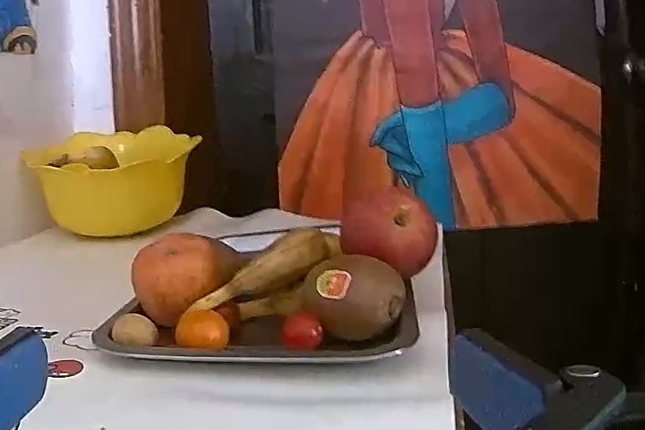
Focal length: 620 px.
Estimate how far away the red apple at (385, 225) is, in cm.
44.3
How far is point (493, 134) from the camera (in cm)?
104.4
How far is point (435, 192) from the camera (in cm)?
106.7
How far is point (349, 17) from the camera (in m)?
1.037
